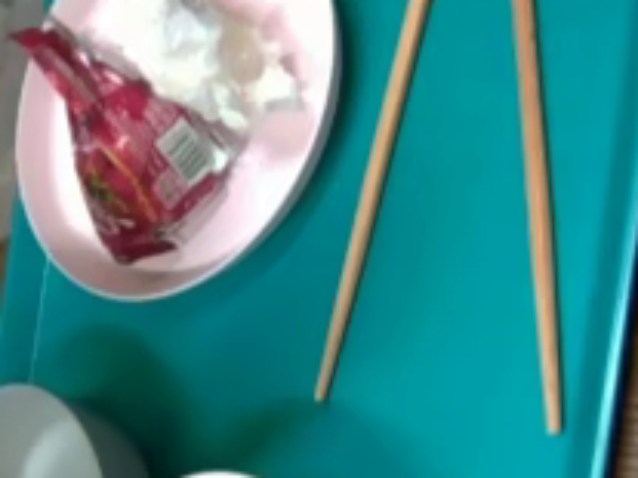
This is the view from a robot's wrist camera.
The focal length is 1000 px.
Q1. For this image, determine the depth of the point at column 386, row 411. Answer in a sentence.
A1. The distance from the camera to the point at column 386, row 411 is 0.381 m.

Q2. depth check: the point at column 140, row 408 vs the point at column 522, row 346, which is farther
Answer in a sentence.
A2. For the point at column 140, row 408 versus the point at column 522, row 346, the deeper object is the point at column 140, row 408.

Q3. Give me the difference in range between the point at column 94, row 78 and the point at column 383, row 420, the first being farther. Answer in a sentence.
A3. The camera's distance to the point at column 94, row 78 is greater than its distance to the point at column 383, row 420 by 0.090 m.

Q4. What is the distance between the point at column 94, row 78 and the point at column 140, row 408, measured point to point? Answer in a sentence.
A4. The distance of the point at column 94, row 78 from the point at column 140, row 408 is about 0.156 m.

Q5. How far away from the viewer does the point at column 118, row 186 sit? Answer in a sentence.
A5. The camera is separated from the point at column 118, row 186 by 0.452 m.

